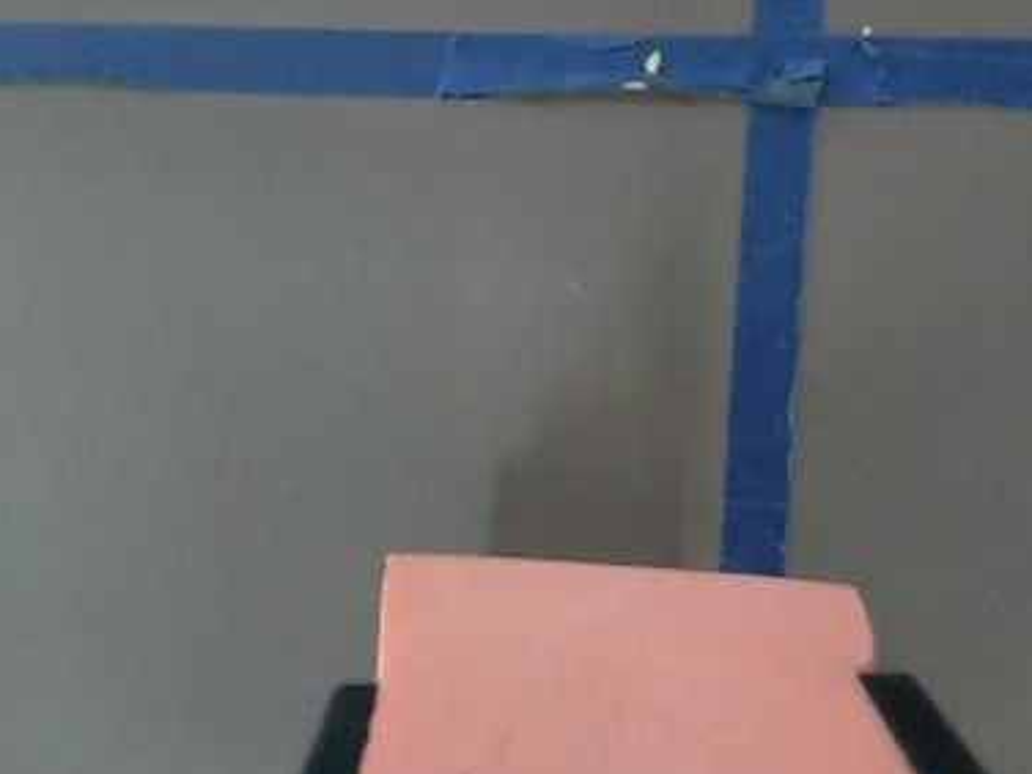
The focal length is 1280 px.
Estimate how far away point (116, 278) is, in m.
0.20
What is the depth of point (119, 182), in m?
0.20
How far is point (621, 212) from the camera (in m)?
0.19
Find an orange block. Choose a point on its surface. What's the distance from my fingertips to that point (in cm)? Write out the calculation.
Where the fingertips would meet: at (622, 746), depth ≈ 16.0 cm
Orange block: at (616, 750), depth ≈ 13.2 cm
Forward = object depth - fingertip depth = 13.2 - 16.0 = -2.8 cm
Right of the fingertips ≈ -0.3 cm
Down from the fingertips ≈ -1.0 cm
Total distance = sqrt(forward^2 + right^2 + down^2) = sqrt((-2.8)^2 + (-0.3)^2 + (-1.0)^2) = 3.0 cm
